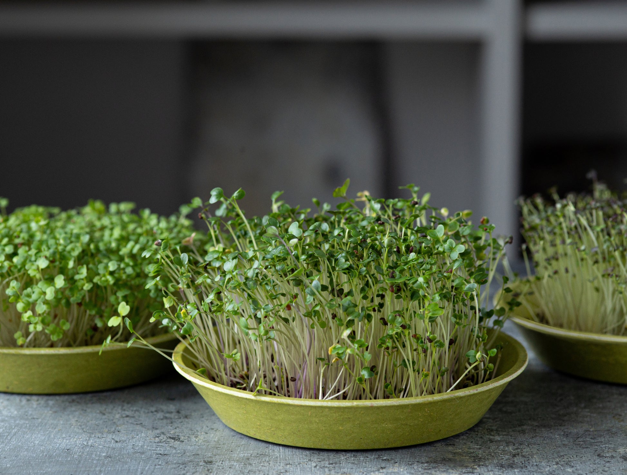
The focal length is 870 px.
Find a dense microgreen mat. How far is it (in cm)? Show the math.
Pixel: (335, 296)
Opposite edges: (150, 287), (511, 303)
Apparent size = √((511 - 150)² + (303 - 287)²) = 361 px
Actual size ≈ 17.6 cm
Distance = focal length × actual size / apparent size = 870 × 17.6 / 361 = 42.4 cm
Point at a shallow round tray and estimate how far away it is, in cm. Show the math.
Pixel: (356, 413)
Opposite edges: (218, 415), (494, 400)
Apparent size = √((494 - 218)² + (415 - 400)²) = 276 px
Actual size ≈ 12.7 cm
Distance = focal length × actual size / apparent size = 870 × 12.7 / 276 = 40.0 cm
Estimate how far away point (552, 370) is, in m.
0.52
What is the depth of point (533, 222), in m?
0.53
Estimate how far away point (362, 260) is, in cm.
41.7
